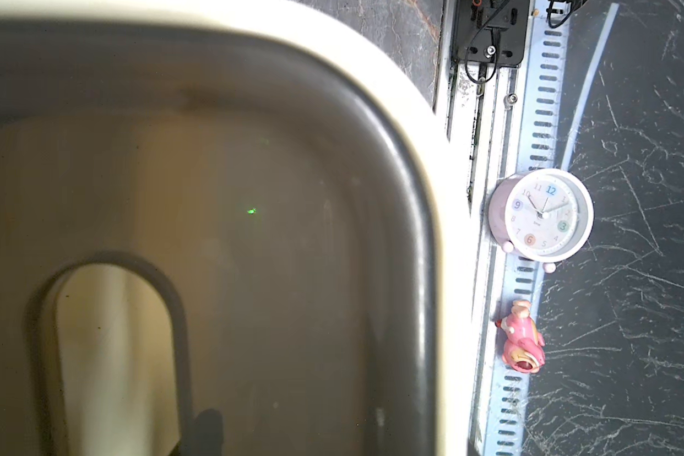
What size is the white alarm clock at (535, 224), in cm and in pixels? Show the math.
Actual size ≈ 8.5 cm
Opposite edges: (522, 255), (561, 170)
Apparent size = √((561 − 522)² + (255 − 170)²) = 94 px
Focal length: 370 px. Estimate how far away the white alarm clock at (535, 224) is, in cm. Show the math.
Distance = focal length × actual size / apparent size = 370 × 8.5 / 94 = 33.5 cm
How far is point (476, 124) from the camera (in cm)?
38.8
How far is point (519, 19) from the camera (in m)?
0.372
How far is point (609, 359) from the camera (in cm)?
39.1
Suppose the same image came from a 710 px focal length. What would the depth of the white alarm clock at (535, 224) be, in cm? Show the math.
Distance = focal length × actual size / apparent size = 710 × 8.5 / 94 = 64.2 cm
